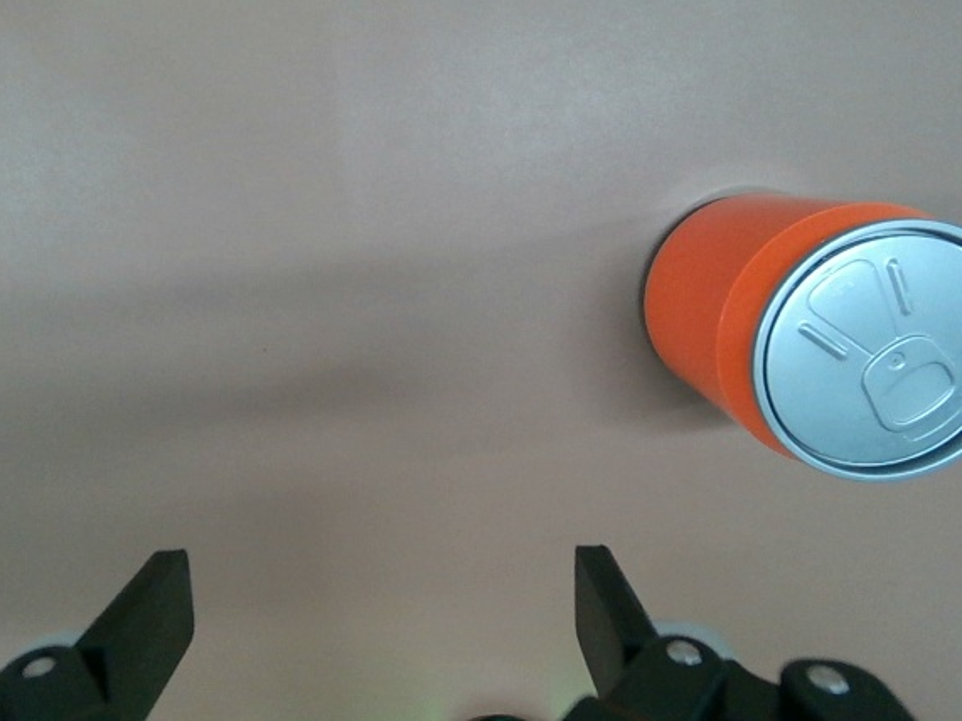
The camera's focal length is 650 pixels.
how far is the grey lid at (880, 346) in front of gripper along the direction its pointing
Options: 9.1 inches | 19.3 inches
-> 9.1 inches
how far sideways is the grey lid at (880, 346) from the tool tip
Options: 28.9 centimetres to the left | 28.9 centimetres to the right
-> 28.9 centimetres to the right
